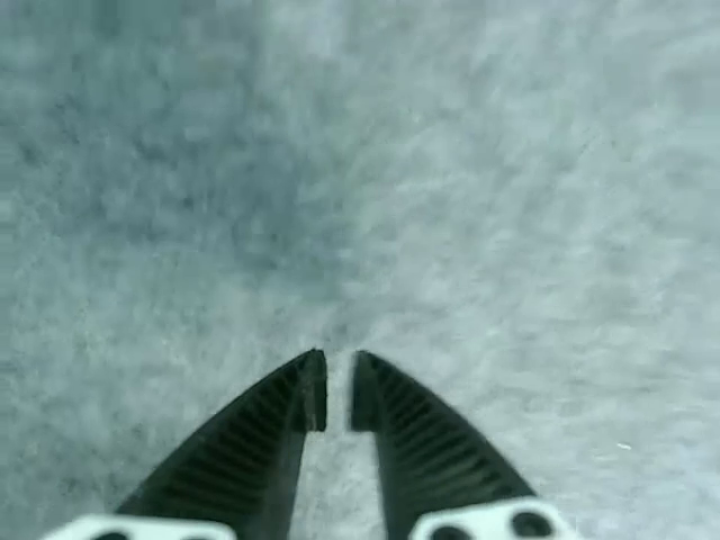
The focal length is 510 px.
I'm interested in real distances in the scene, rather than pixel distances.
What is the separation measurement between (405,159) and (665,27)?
3.12 inches

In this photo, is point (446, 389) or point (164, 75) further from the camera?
point (446, 389)

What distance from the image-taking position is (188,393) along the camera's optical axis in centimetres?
15.5

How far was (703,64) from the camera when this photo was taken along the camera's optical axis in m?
0.142

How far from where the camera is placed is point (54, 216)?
142mm

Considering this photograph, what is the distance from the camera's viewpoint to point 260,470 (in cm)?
8.8

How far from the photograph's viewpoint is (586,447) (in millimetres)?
166

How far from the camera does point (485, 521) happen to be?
7.7 centimetres

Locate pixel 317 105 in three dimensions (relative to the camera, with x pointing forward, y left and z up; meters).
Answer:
(0.138, 0.015, 0.045)

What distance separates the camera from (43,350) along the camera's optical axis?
15.0cm

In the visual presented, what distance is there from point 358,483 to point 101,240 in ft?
0.351

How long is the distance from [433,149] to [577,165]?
0.137 feet

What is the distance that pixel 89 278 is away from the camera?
14.6 cm

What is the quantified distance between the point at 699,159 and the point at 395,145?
88mm

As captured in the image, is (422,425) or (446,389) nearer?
(422,425)

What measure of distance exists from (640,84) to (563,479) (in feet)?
0.407

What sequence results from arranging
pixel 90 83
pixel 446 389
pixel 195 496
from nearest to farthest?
pixel 195 496
pixel 90 83
pixel 446 389

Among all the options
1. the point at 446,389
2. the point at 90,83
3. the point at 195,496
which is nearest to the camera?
the point at 195,496

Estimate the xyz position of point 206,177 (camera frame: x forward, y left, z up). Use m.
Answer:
(0.141, 0.046, 0.026)

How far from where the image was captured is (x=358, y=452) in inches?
6.35

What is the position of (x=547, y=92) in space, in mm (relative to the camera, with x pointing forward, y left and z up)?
(140, -48, 49)

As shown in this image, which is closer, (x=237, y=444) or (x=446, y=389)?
(x=237, y=444)

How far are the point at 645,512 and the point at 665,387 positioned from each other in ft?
0.151
